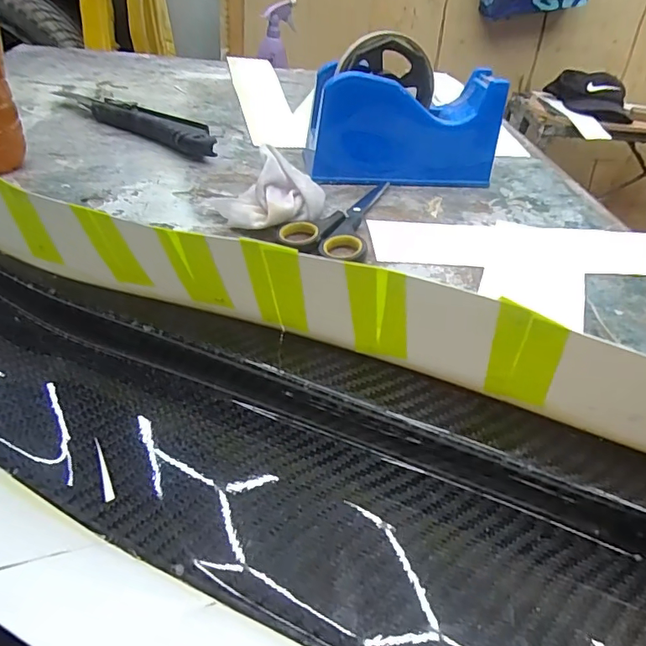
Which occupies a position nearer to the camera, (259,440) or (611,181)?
(259,440)

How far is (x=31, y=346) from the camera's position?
0.656 ft

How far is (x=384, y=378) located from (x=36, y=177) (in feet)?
1.10

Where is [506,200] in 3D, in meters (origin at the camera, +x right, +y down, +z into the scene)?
(0.156, -0.105, 0.417)

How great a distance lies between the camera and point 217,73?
2.128 feet

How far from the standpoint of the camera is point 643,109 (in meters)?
1.23

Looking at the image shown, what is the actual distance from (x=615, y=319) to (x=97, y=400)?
0.28 m

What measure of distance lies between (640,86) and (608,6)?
0.26 metres

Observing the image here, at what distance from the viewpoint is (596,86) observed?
1228mm

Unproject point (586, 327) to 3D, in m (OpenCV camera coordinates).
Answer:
(0.154, 0.003, 0.286)

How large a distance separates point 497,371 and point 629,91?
180.5 cm

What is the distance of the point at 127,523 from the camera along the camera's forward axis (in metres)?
0.15

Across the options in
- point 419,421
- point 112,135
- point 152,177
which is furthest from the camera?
point 112,135

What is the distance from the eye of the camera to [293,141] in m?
0.49

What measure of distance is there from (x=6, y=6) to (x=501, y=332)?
5.301 ft

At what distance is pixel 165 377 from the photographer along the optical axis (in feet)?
0.62

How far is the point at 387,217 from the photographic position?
0.37 m

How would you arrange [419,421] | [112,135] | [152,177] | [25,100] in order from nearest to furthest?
[419,421], [152,177], [112,135], [25,100]

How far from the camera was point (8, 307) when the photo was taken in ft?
0.70

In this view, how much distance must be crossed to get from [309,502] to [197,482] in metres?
0.04

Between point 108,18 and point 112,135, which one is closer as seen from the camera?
point 112,135

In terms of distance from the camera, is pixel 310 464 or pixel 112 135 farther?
pixel 112 135

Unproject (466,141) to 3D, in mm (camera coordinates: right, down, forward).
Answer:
(122, -154, 414)
